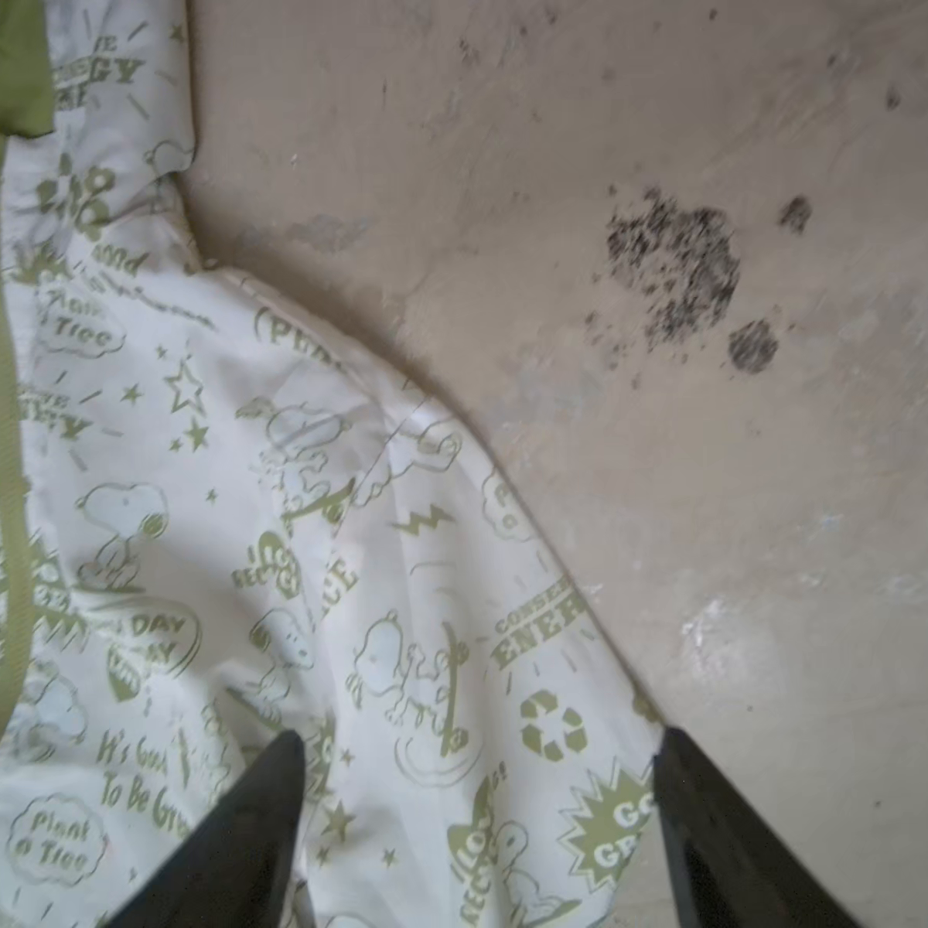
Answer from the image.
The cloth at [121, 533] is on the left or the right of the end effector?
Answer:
Left, that's it.
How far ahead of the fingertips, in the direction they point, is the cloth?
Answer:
Still 155 mm.
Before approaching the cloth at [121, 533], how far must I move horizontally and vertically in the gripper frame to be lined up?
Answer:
Move the gripper 180 mm left and 59 mm down.
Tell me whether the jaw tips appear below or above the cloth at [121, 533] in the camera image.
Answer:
In the camera image, the jaw tips are below the cloth at [121, 533].
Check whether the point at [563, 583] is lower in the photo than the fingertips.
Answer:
No.
